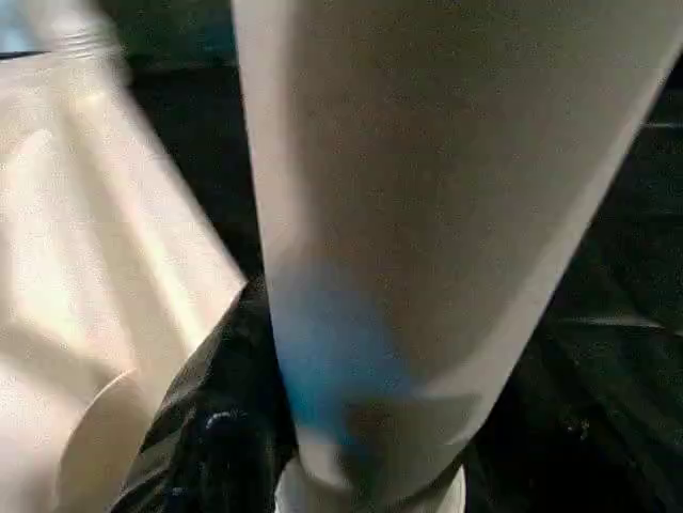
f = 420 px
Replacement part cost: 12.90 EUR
Tell me the distance from the viewpoint to pixel (523, 372). In centimetres, please. A rough figure will do. Digits only.
7

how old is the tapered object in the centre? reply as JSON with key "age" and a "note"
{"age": null, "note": "can't tell age from the photo"}

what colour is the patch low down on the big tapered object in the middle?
The patch is blue.

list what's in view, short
big pale tapered object, pale piece on the left, dark shiny wrinkled material

Work out how far pixel (167, 317) is from the spot near (427, 214). In centimetres, please. A rough figure will do. Digits only.
20

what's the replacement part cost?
12.90 EUR

